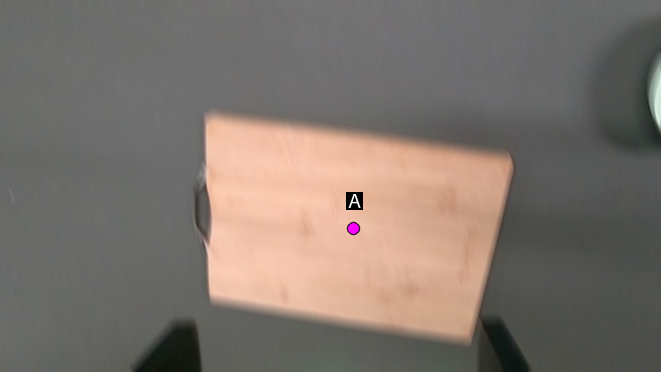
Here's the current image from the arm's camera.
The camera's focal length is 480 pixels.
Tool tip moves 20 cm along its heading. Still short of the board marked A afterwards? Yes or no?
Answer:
yes
